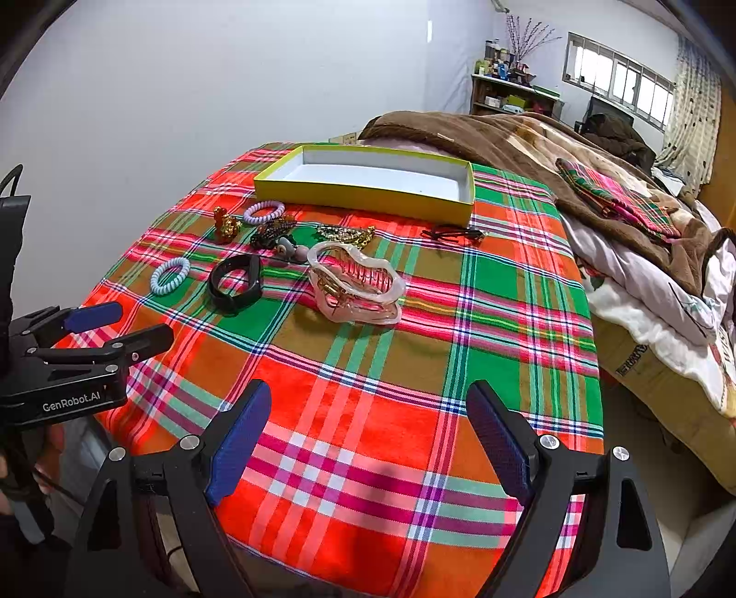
How far away from the viewer does the spot at pixel [318, 137] sit? Reply in plain English.
110.7 centimeters, roughly.
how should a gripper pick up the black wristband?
grip the band gently by one side
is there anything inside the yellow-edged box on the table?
no, it's empty.
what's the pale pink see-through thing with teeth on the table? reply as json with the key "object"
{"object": "hair claw clip"}
Please estimate how far the brown blanket at [528, 138] lies from the spot at [454, 234]. Reply in plain English.
Just about 72.7 centimeters.
In this image, which is closer: the spot at pixel [490, 472] or the spot at [454, 234]? Reply in plain English.
That's the spot at pixel [490, 472].
